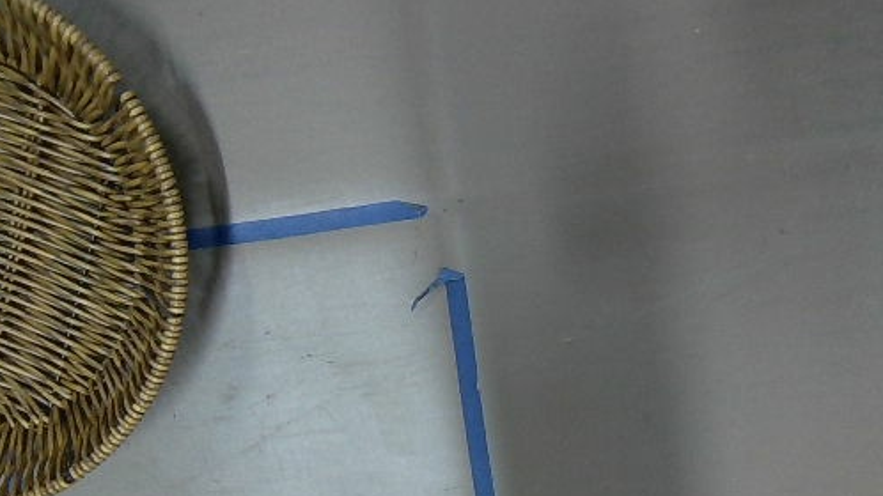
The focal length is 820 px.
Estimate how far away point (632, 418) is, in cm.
41.1
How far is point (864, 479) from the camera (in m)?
0.419
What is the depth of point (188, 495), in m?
0.414
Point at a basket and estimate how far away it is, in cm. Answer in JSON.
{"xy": [25, 266], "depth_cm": 38.6}
